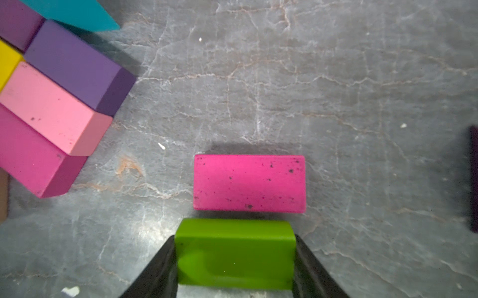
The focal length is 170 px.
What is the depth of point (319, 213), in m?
0.100
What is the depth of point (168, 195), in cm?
10.7
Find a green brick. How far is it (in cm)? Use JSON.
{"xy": [234, 252], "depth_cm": 8.4}
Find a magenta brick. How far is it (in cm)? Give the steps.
Location: (249, 184)
Opposite edges: (193, 182), (305, 184)
Size in the image = √((305 - 193)² + (184 - 182)²) = 112 px
Physical size ≈ 6.0 cm
Distance from the camera = focal length × physical size / size in the image = 170 × 6.0 / 112 = 9.1 cm
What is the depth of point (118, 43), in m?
0.117
